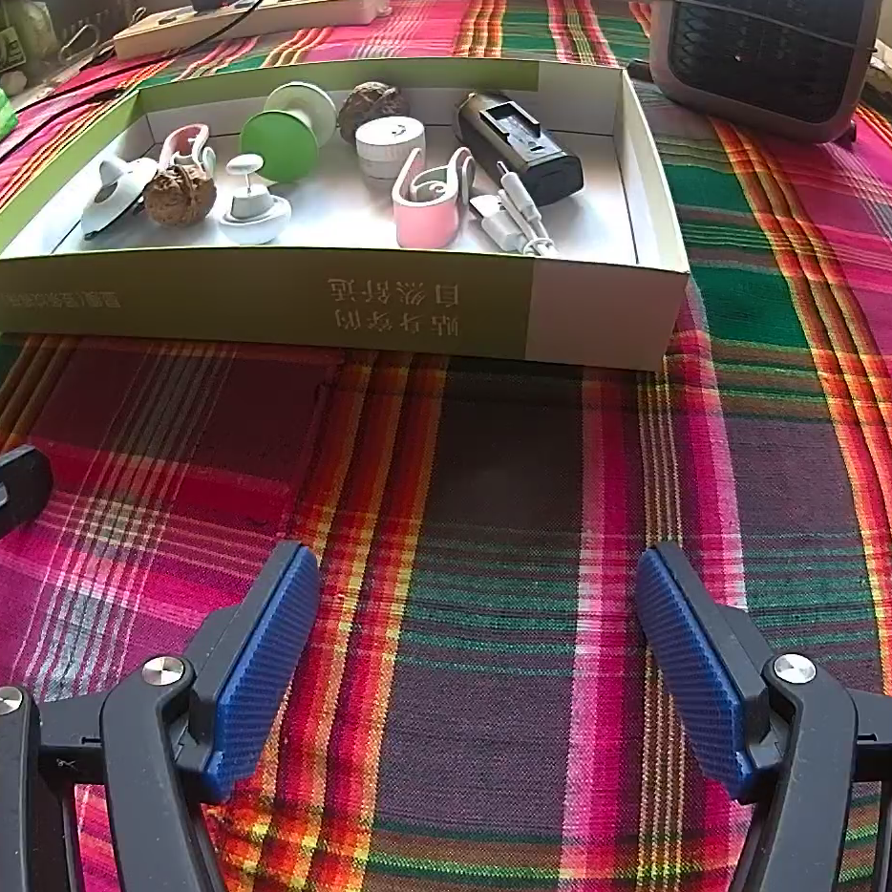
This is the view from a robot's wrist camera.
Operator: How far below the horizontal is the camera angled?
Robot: ~56 degrees
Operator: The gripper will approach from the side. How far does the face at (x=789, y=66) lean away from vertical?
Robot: ~3 degrees
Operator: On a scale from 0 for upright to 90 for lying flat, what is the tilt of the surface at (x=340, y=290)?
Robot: ~1 degree
